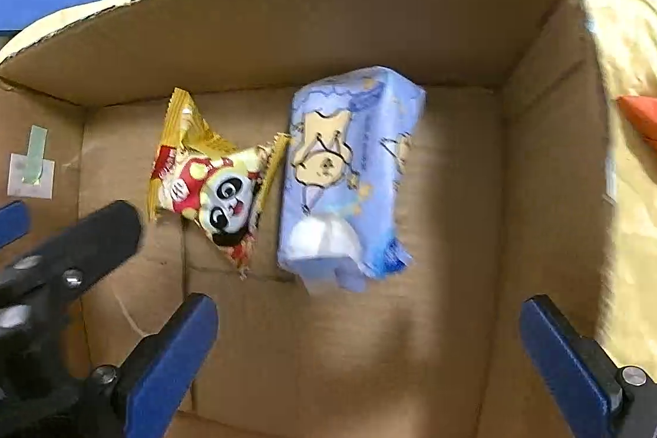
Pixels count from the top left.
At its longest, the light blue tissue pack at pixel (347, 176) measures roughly 100 millimeters.
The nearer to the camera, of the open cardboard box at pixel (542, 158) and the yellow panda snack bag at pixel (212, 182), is the open cardboard box.
